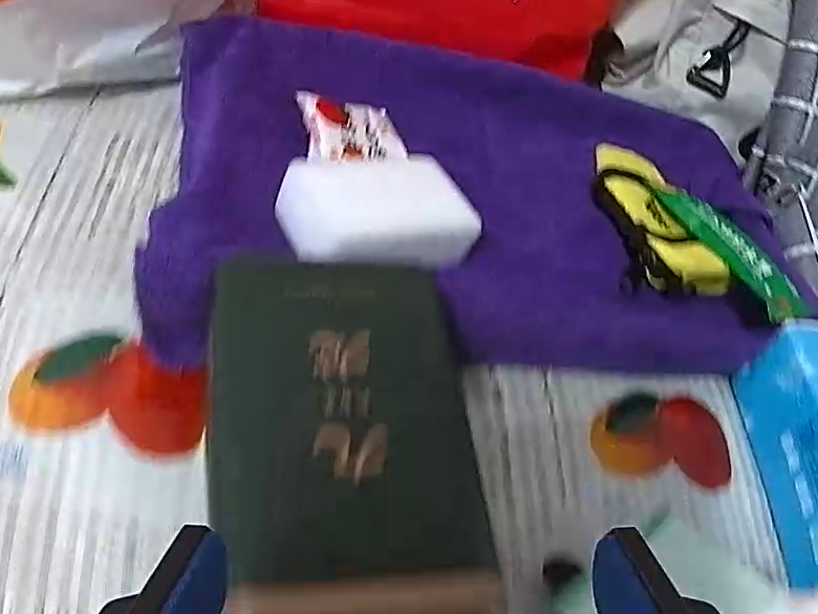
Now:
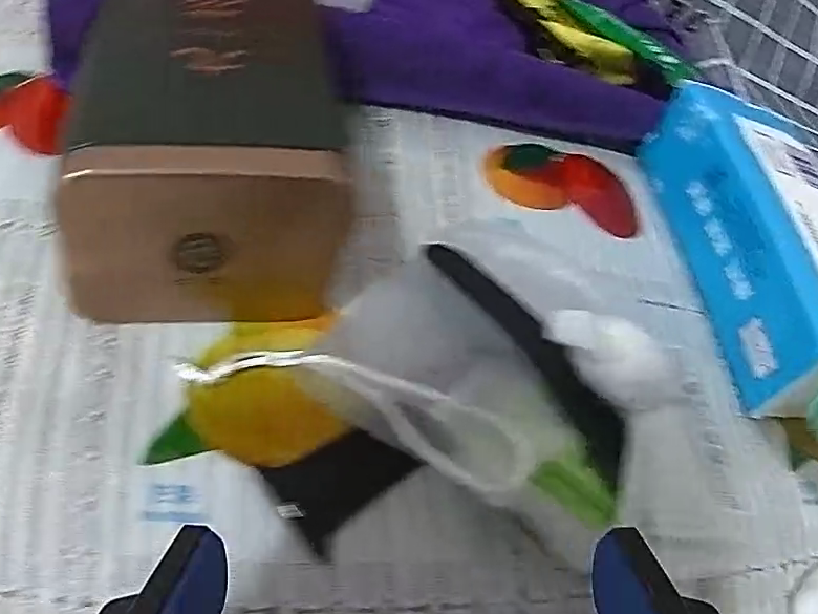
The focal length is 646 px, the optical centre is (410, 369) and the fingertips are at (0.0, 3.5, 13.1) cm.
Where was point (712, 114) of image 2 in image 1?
[810, 368]
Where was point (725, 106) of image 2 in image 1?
out of view
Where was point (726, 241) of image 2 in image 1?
[810, 502]
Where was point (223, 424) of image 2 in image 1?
out of view
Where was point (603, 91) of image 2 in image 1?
[707, 336]
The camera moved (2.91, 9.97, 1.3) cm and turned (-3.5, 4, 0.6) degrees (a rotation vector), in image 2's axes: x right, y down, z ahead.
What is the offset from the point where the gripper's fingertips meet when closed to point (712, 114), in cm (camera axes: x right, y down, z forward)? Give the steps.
Same point in image 1: (810, 368)
Lens distortion: too large to triangulate
Estimated depth: about 26.0 cm
Right of the camera: about 14.0 cm
Down from the camera: about -11.9 cm
Offset = (right, down, depth) - fingertips = (14.0, -11.9, 26.0) - (0.0, 3.5, 13.1) = (14.0, -15.4, 12.9) cm
Between the fingers? no
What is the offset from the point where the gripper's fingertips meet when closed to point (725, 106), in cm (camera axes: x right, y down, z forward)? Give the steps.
Same point in image 1: out of view, so can't triangulate
Estimated depth: about 26.6 cm
Right of the camera: about 15.2 cm
Down from the camera: about -12.7 cm
Offset = (right, down, depth) - fingertips = (15.2, -12.7, 26.6) - (0.0, 3.5, 13.1) = (15.2, -16.2, 13.5) cm
Between the fingers? no
